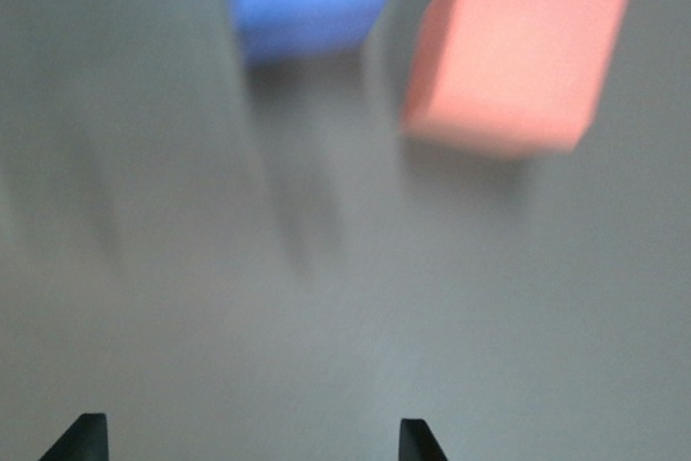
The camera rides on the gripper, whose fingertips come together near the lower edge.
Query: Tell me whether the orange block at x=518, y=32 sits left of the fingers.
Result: No.
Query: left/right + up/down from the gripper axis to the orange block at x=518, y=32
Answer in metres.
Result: Move the gripper 0.101 metres right and 0.146 metres up.
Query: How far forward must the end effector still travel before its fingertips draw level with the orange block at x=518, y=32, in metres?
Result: The orange block at x=518, y=32: 0.039 metres.
